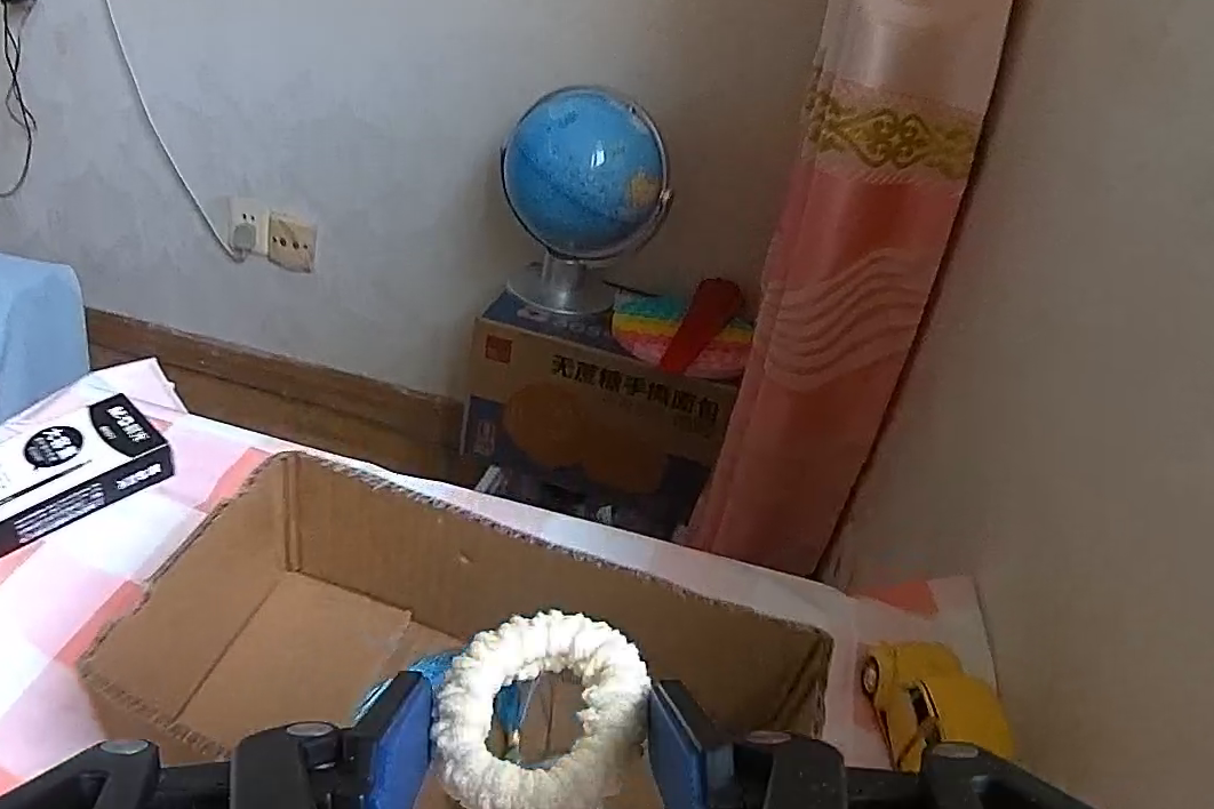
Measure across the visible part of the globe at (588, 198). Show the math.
Real span ~ 19.3 cm
Opposite edges: (510, 205), (670, 192)
Apparent span = sqrt((670 - 510)**2 + (205 - 192)**2) = 161 px
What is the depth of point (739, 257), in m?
1.13
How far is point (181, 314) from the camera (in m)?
1.44
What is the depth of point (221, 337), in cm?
144.6
